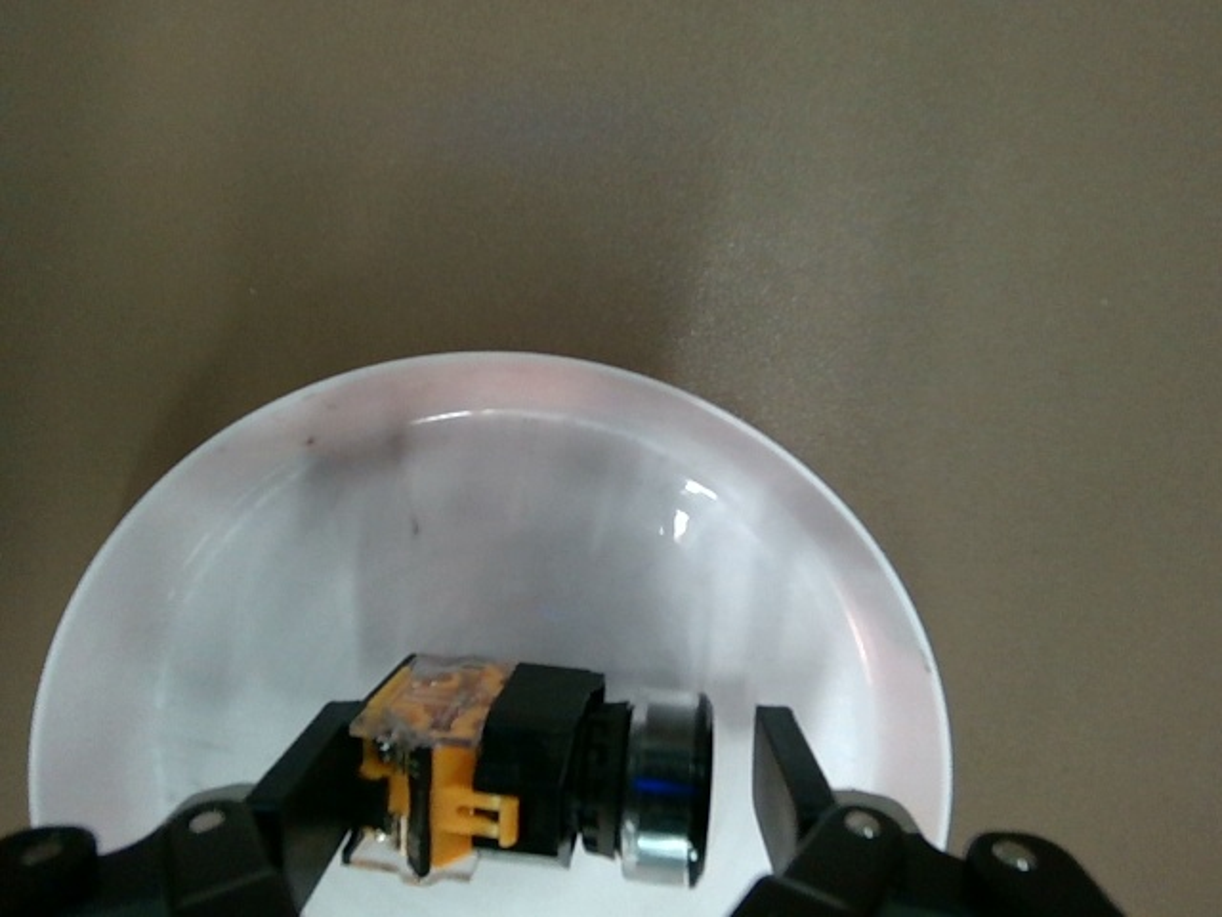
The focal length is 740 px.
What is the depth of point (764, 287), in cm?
15.7
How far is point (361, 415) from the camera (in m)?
0.15
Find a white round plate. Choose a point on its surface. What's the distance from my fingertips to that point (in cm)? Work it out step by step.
Where the fingertips would meet: at (567, 730), depth ≈ 16.4 cm
White round plate: at (527, 507), depth ≈ 15.7 cm
Forward = object depth − fingertip depth = 15.7 − 16.4 = -0.7 cm
Right of the fingertips ≈ -0.8 cm
Down from the fingertips ≈ -5.0 cm
Straight-line distance = √(forward² + right² + down²) = √((-0.7)² + (-0.8)² + (-5.0)²) = 5.1 cm
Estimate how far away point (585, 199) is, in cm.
15.3
